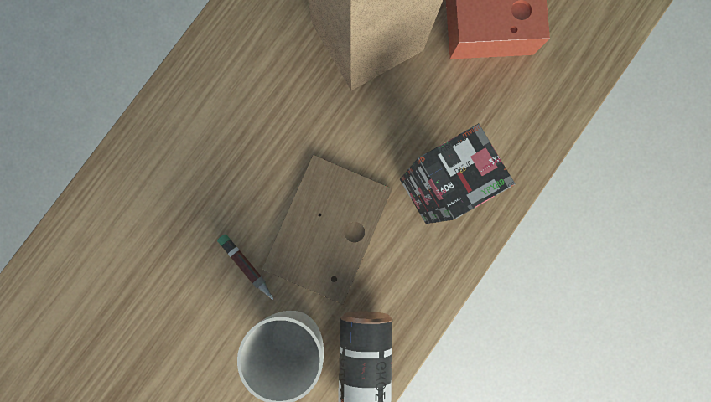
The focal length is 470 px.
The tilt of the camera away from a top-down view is 4 degrees.
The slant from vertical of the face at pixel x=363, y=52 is 0 degrees.
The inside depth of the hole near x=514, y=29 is 0.6 cm.
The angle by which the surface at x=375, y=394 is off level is 21 degrees.
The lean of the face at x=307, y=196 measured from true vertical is 90 degrees.
